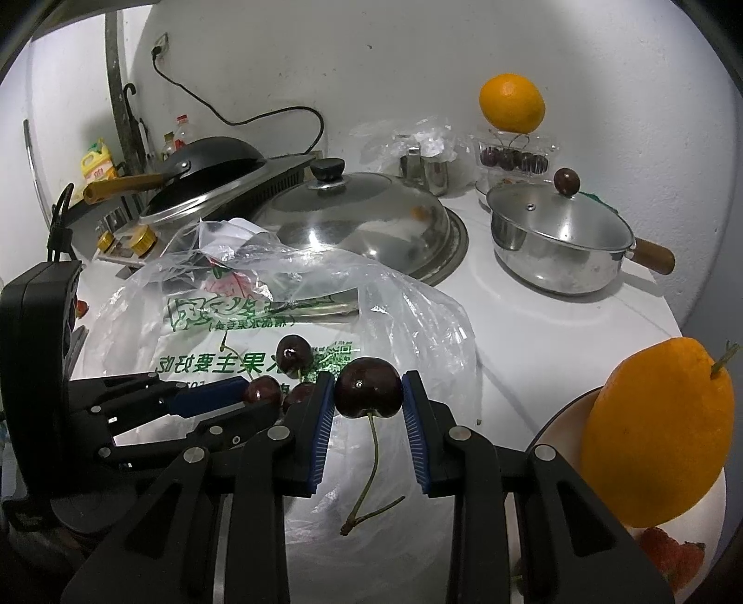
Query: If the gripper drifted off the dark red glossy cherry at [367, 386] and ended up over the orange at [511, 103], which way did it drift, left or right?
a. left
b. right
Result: b
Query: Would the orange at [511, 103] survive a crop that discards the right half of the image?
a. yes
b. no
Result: b
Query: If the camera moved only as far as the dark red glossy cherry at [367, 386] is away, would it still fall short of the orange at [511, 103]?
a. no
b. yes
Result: b
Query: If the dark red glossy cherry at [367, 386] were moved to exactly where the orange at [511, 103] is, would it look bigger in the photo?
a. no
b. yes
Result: a
